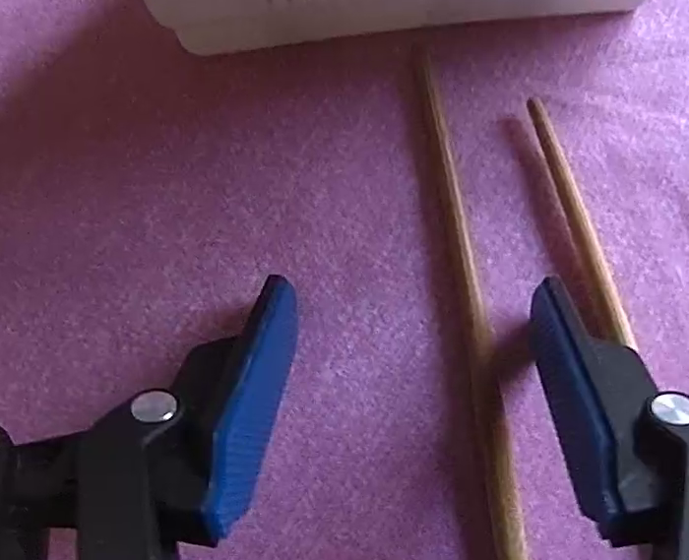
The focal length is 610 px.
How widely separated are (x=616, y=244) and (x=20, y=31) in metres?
0.178

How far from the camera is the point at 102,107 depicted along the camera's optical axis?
0.147 metres

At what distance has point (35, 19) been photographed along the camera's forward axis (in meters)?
0.155

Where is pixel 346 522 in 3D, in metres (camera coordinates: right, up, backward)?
(-0.001, -0.052, -0.123)

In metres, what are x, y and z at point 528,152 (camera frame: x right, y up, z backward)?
(0.043, 0.029, -0.136)

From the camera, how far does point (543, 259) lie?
5.15 inches

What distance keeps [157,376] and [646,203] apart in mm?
120

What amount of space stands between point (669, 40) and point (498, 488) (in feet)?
0.407

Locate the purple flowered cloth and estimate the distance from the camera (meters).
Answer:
[25,210], 0.143 meters

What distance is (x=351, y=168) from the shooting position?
13.8 cm

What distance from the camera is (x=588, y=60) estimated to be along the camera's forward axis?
0.458 feet

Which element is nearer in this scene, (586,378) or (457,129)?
(586,378)

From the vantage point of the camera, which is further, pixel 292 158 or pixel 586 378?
pixel 292 158

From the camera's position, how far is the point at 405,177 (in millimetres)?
137

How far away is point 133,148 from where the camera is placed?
0.144 m

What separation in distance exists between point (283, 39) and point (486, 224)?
67 millimetres

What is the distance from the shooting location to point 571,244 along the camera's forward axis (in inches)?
5.16

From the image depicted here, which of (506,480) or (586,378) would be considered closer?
(586,378)
